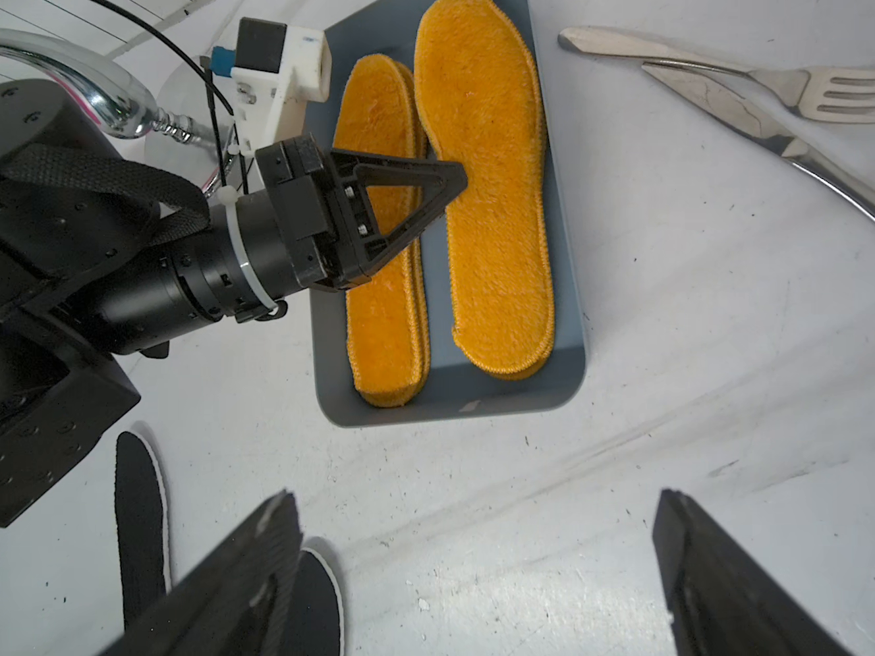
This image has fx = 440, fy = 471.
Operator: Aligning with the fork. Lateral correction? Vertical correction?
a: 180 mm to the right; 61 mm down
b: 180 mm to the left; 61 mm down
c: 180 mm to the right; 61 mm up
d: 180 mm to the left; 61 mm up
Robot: c
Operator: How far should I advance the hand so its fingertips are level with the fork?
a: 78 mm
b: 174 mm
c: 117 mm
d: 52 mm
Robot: b
